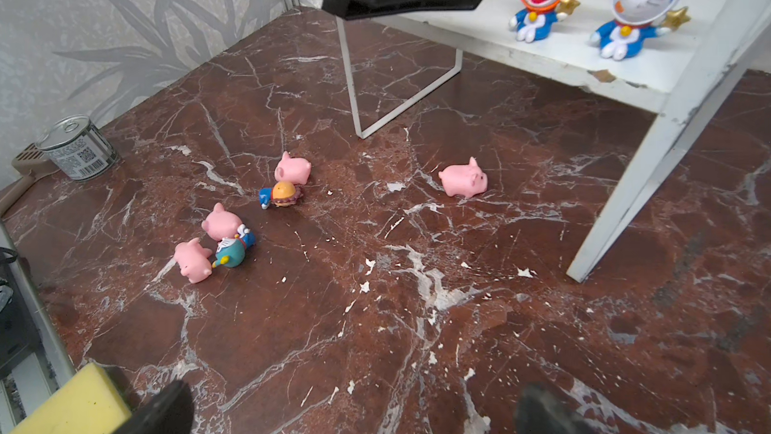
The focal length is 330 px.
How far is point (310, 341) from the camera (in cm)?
28.6
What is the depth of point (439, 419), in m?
0.23
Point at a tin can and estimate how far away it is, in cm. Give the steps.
Position in the image: (77, 154)
Edge pixels: (54, 124), (100, 174)
Size in pixels = sqrt((100 - 54)^2 + (174 - 124)^2) = 68 px
Actual size ≈ 9.7 cm
Depth = focal length * actual size / size in pixels = 330 * 9.7 / 68 = 47.1 cm
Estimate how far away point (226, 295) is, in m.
0.33
